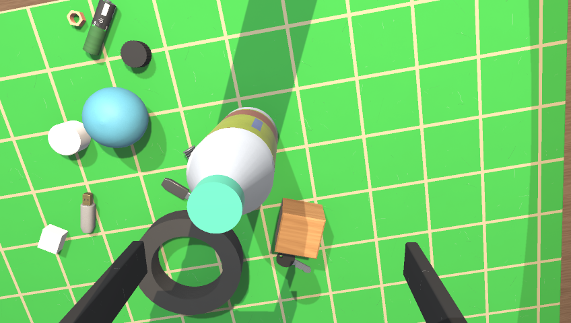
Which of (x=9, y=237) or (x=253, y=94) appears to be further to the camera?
(x=9, y=237)

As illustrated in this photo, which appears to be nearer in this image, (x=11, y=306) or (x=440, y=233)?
(x=440, y=233)

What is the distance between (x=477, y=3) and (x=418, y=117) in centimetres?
11.6

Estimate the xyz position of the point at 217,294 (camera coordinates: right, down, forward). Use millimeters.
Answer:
(-74, 145, 409)

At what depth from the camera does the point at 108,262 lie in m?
0.426

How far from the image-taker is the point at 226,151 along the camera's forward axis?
0.235 meters

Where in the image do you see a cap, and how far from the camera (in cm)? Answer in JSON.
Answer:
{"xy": [135, 54], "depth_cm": 35.1}

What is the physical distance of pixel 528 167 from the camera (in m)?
0.394

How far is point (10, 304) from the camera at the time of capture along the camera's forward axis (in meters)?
0.441

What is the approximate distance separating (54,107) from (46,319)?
0.258 m

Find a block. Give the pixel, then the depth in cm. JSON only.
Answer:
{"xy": [299, 228], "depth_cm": 36.6}

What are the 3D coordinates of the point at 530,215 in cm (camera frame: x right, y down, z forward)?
(26.6, 5.9, 40.9)

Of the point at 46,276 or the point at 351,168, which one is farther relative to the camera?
the point at 46,276

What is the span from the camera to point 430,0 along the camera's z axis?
13.79 inches

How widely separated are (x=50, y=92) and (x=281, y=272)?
30.6cm

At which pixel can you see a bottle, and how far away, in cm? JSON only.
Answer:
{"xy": [231, 169], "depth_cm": 22.4}

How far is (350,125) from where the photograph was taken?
1.255 feet

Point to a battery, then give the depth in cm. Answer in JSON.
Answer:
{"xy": [99, 27], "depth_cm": 34.4}

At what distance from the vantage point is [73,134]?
0.363 metres

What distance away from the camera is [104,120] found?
324 millimetres

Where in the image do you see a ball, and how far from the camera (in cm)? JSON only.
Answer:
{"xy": [115, 117], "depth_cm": 32.6}

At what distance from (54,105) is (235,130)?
23.3cm

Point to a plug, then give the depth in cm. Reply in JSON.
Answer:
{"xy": [176, 188], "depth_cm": 39.6}
